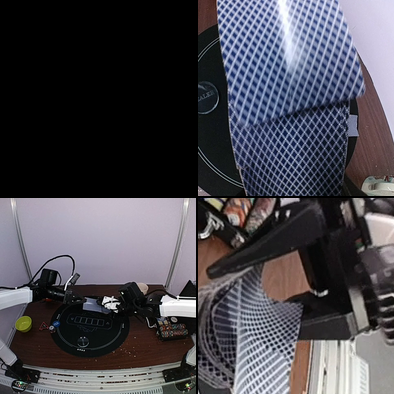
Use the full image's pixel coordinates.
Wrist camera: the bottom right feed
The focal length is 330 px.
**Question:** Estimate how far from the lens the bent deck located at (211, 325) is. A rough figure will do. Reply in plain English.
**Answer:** I'd estimate 154 millimeters.

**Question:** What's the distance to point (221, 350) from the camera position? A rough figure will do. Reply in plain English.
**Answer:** Roughly 157 millimeters from the viewpoint.

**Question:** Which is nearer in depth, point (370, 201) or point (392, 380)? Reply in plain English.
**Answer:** Point (370, 201), by the look of it.

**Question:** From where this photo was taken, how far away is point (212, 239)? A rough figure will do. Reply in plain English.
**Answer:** The camera is 508 millimeters from point (212, 239).

